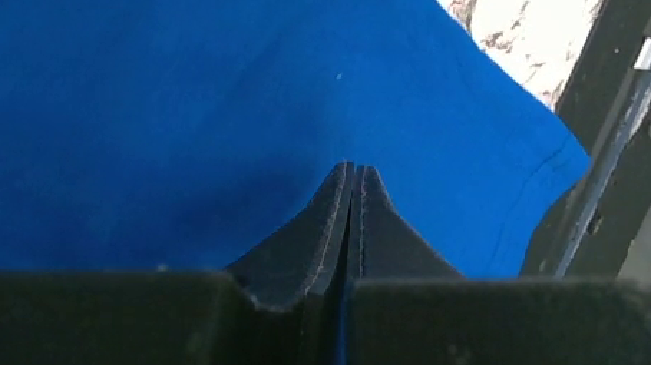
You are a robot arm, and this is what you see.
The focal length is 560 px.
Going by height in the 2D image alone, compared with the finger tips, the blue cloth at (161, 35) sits higher.
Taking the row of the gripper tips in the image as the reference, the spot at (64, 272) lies below it.
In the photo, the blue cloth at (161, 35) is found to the left of the gripper.
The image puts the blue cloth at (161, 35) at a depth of 13 cm.
